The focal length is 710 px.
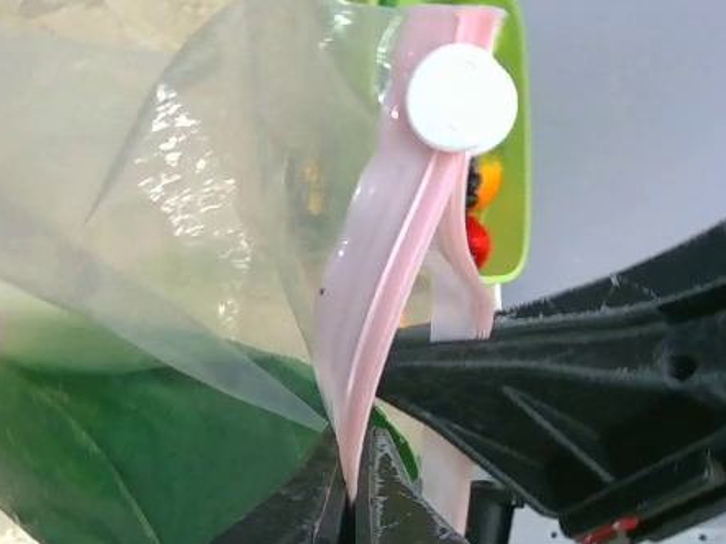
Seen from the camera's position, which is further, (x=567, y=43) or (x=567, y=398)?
(x=567, y=43)

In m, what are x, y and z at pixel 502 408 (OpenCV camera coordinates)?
(0.039, 0.038, 0.193)

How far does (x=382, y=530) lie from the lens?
86mm

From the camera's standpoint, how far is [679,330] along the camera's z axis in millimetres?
182

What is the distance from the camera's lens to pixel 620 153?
33.91 inches

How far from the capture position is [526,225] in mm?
807

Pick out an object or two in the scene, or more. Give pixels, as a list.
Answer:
- pink zipper strip (389, 290)

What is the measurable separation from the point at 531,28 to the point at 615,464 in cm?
85.1

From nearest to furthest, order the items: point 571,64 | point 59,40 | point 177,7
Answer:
point 59,40, point 177,7, point 571,64

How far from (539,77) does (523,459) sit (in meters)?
0.813

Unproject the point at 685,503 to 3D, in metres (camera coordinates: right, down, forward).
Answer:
(0.093, 0.067, 0.194)

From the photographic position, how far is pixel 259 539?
8.3 cm

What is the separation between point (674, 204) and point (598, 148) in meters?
0.120

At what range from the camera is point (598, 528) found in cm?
20.0

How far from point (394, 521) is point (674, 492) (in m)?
0.133

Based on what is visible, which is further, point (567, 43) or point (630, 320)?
point (567, 43)

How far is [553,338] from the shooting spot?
18.6cm

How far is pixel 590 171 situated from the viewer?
88.7 cm
